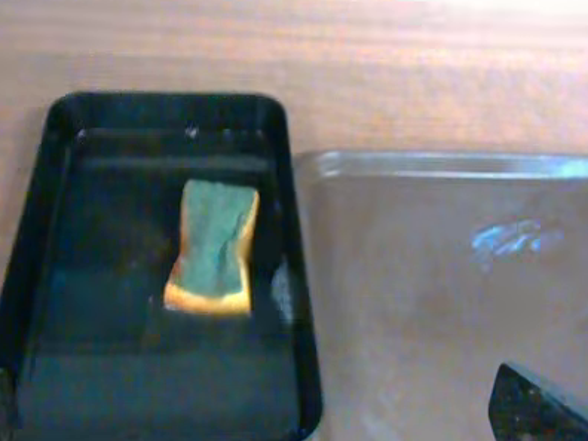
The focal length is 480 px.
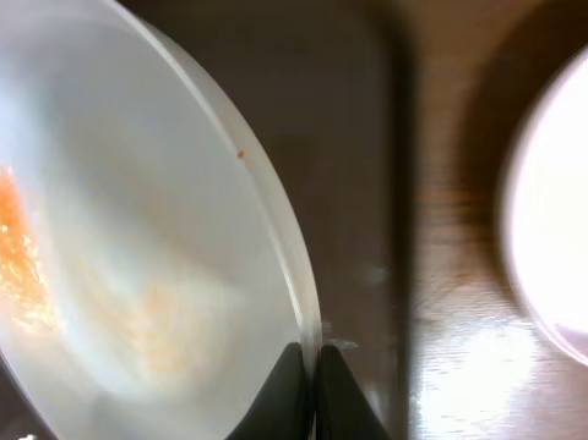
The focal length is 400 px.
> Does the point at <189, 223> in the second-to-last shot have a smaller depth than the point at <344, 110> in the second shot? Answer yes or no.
no
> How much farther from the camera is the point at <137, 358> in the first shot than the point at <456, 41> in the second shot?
0.104 metres
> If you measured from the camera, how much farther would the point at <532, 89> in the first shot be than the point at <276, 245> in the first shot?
0.154 metres
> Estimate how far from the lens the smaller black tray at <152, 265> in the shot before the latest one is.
0.337 metres
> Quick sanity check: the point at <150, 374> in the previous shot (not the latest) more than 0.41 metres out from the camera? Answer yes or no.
no
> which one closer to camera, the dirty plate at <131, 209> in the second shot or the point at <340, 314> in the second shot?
the dirty plate at <131, 209> in the second shot
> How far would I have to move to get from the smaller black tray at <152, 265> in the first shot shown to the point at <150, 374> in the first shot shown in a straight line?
0.078 metres
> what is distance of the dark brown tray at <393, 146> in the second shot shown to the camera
0.201 metres
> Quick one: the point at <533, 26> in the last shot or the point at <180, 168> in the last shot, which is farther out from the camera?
the point at <533, 26> in the last shot
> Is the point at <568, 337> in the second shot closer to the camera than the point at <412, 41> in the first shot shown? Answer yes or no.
yes
